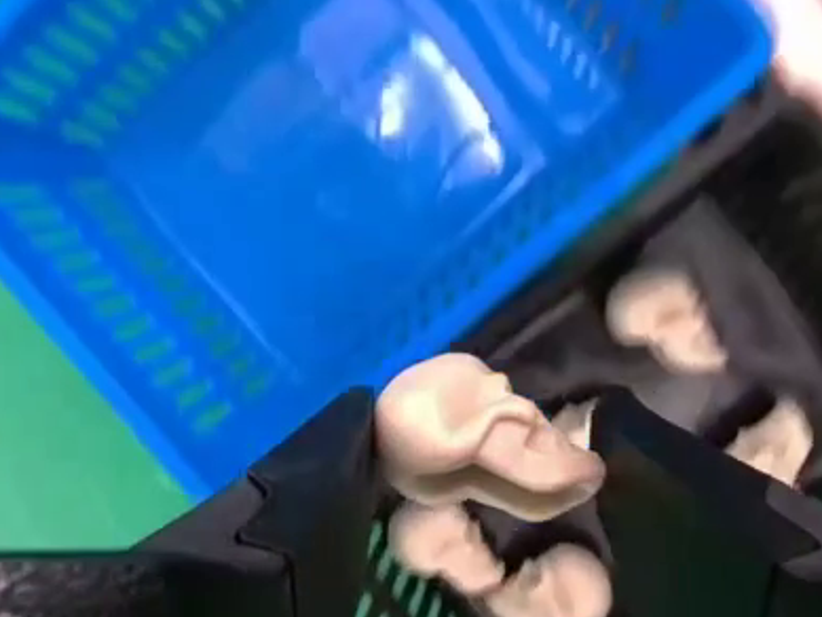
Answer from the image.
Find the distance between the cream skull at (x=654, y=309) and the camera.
approx. 17.8 cm
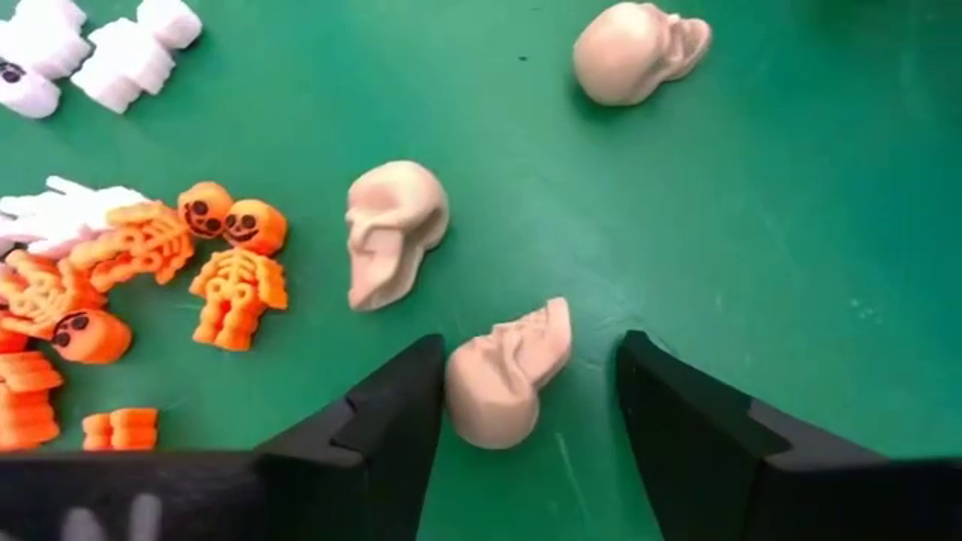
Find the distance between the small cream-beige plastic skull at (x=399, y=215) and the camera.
approx. 10.2 cm
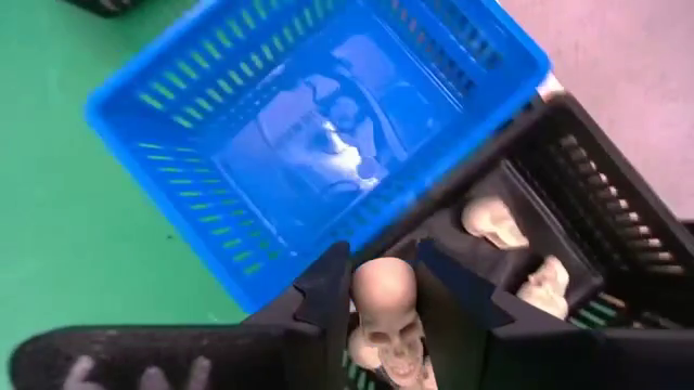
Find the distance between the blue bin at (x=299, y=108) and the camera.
approx. 19.0 cm
